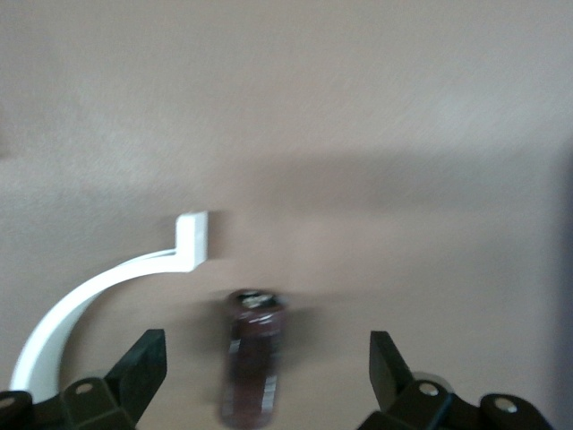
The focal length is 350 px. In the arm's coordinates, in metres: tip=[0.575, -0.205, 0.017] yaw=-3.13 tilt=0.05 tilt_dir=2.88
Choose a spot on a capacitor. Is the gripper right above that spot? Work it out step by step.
Capacitor: at (254, 359)
Spot straight below the gripper: (267, 350)
Offset right in the image ≈ -0.005 m
Offset up in the image ≈ -0.001 m
Image right, in the arm's axes = (cos(yaw), sin(yaw)) = (cos(-3.13), sin(-3.13)) = (-1.000, -0.012)
Image up, in the arm's axes = (-sin(yaw), cos(yaw)) = (0.012, -1.000)
Move = offset right * image right + offset up * image up = -0.005 * (-1.000, -0.012) + (-0.001) * (0.012, -1.000) = (0.005, 0.001) m
Goal = tip + move = (0.575, -0.205) + (0.005, 0.001) = (0.580, -0.204) m
Distance to move = sqrt(0.005^2 + 0.001^2) = 0.005 m
Lined up (within 0.02 m)? 0.005 < 0.02, so yes
